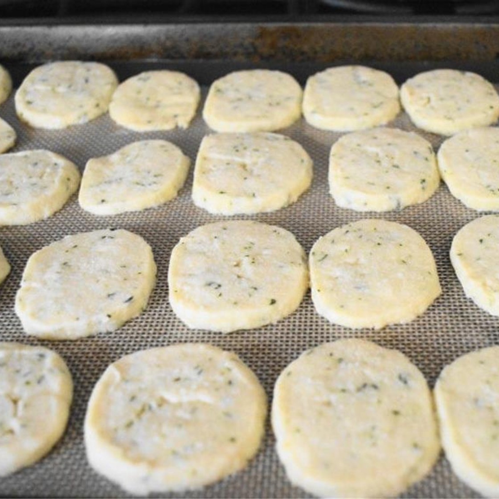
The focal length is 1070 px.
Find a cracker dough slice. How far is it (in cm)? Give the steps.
Pixel: (173, 419)
Opposite edges: (84, 440), (265, 396)
Size in pixels = √((265 - 84)² + (440 - 396)²) = 186 px
True size ≈ 4.8 cm
Distance = focal length × true size / size in pixels = 1070 × 4.8 / 186 = 27.6 cm
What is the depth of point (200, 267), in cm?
32.2
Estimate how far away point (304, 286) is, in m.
0.319
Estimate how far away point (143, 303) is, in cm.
31.7
